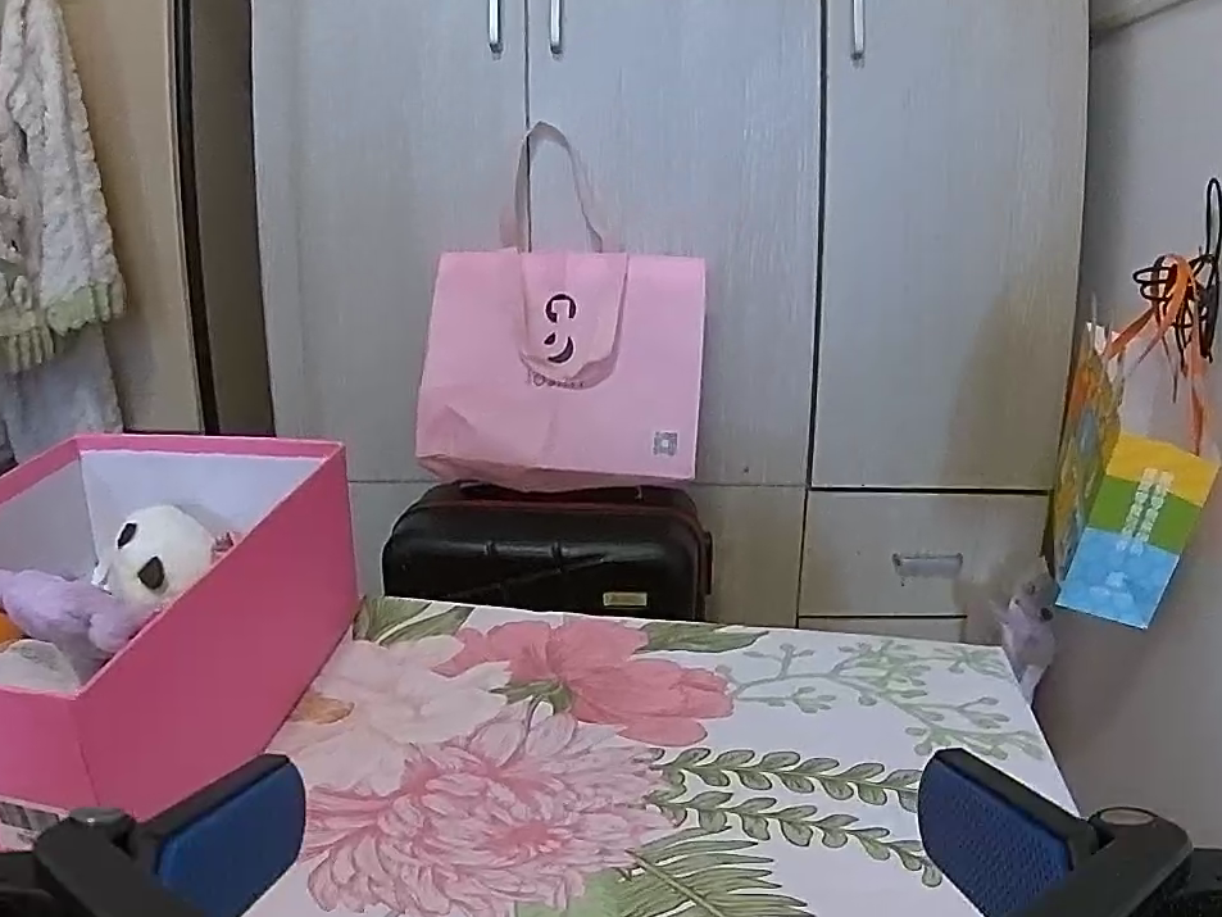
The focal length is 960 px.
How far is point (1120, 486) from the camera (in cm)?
76.5
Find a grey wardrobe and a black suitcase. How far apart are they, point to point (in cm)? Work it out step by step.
Grey wardrobe: at (672, 23), depth ≈ 100.4 cm
Black suitcase: at (550, 549), depth ≈ 102.6 cm
Gap in the image plane ≈ 62.9 cm
Depth gap = 102.6 - 100.4 = 2.2 cm
Straight-line distance = √(gap in the image plane² + depth gap²) = √(62.9² + 2.2²) = 62.9 cm
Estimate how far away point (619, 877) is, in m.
0.372
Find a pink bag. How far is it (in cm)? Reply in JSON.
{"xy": [563, 376], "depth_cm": 104.8}
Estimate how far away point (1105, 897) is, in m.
0.072
